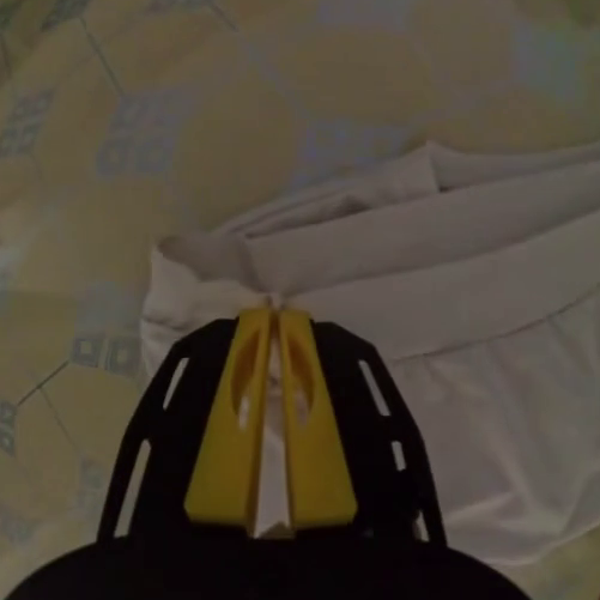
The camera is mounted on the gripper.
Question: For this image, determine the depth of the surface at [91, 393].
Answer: Depth: 257 mm.

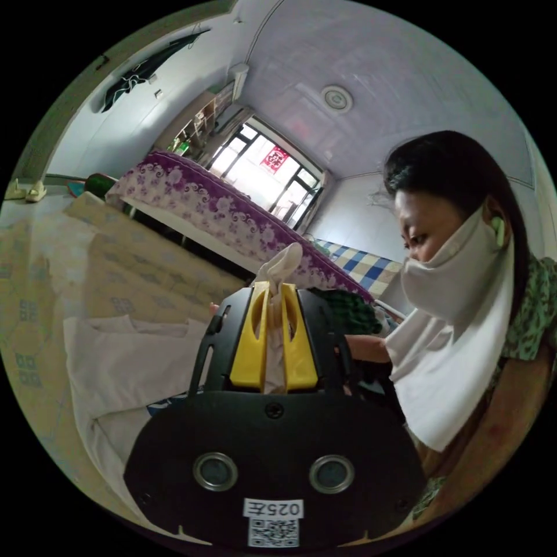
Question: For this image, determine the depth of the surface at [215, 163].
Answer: Depth: 2732 mm.

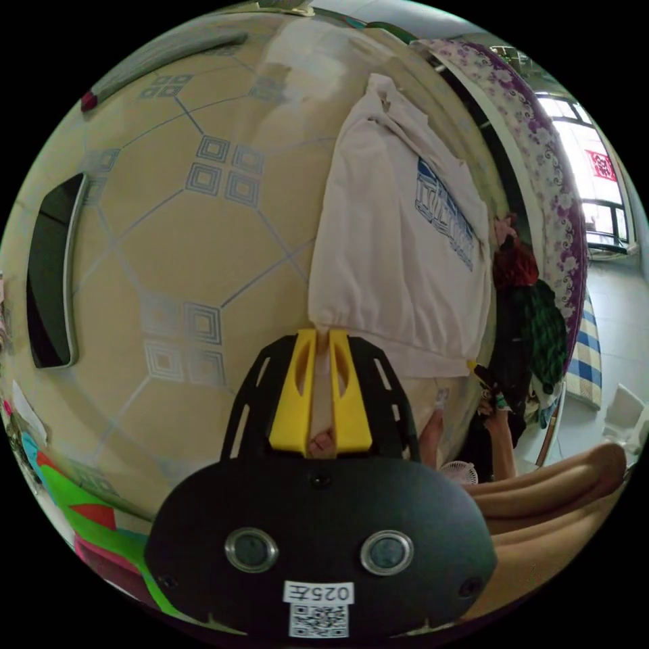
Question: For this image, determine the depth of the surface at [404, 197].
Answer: Depth: 226 mm.

